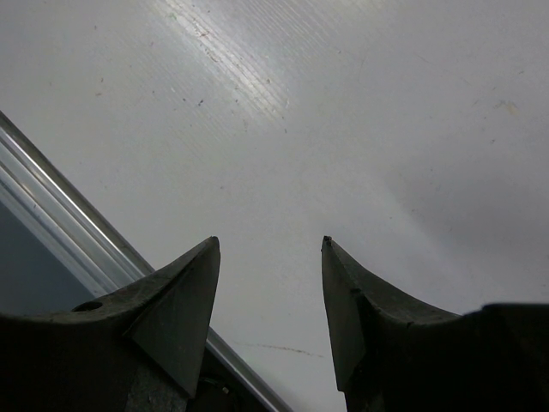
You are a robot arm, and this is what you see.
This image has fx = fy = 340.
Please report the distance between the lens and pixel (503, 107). 0.215 meters.
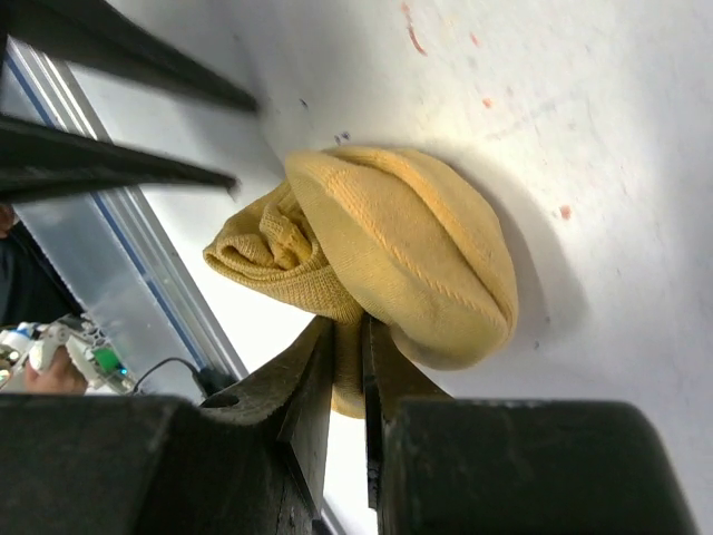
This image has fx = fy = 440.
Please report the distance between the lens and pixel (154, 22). 0.157 meters.
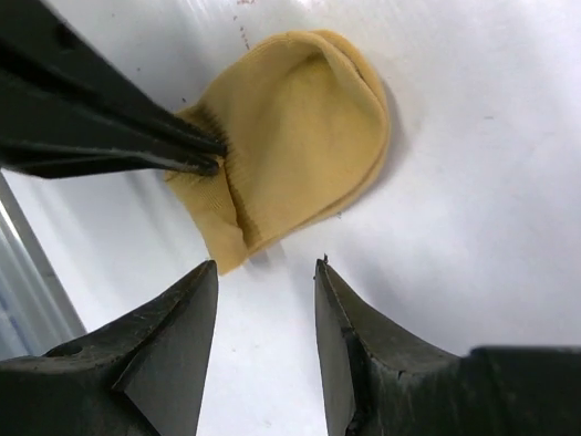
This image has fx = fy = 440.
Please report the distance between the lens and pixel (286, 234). 0.196 meters.
